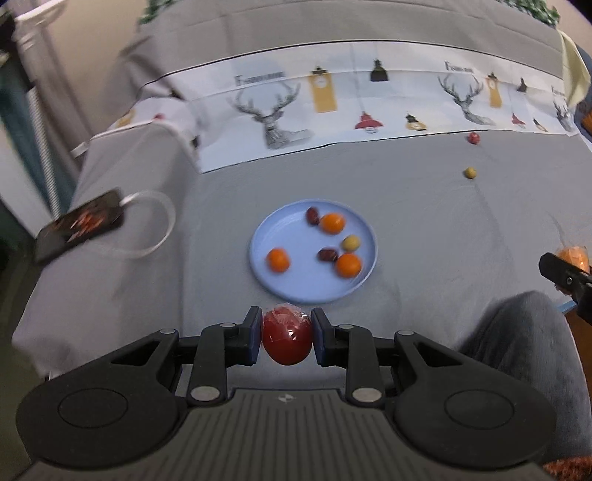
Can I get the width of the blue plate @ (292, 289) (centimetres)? 19.8 cm
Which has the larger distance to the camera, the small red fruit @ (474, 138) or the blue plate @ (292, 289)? the small red fruit
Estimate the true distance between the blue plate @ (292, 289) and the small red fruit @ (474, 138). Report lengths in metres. 0.617 m
